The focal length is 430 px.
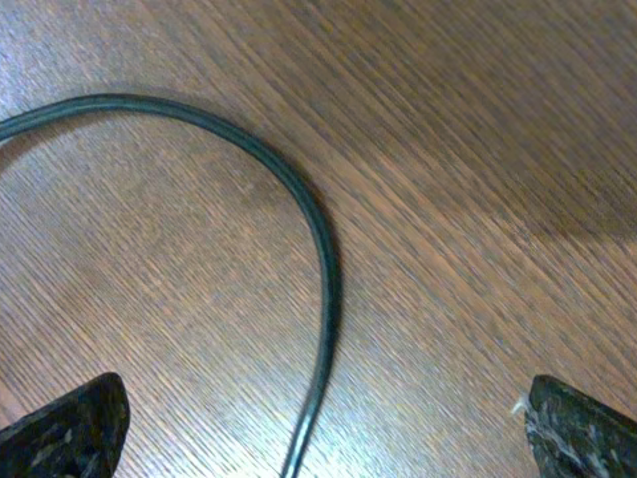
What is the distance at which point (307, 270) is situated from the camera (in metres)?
0.151

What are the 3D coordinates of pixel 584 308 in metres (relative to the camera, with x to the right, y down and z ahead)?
(0.088, 0.023, 0.139)

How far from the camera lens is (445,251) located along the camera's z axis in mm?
144

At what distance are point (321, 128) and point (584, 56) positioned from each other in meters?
0.088

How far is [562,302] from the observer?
0.140 metres

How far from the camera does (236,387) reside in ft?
0.517

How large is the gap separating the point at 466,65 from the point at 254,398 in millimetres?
137

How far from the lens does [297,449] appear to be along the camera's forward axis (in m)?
0.154

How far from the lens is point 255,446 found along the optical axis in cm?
15.8

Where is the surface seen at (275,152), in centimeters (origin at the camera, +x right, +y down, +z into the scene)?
(-1.5, -3.0, 15.1)

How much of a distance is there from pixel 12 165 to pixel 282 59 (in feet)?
0.362

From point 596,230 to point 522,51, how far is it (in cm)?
6.3

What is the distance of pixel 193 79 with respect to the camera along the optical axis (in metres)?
0.153

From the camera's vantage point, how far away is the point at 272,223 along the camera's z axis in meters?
0.152

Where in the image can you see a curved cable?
(331, 287)

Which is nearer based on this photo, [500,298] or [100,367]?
[500,298]

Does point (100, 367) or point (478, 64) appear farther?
point (100, 367)
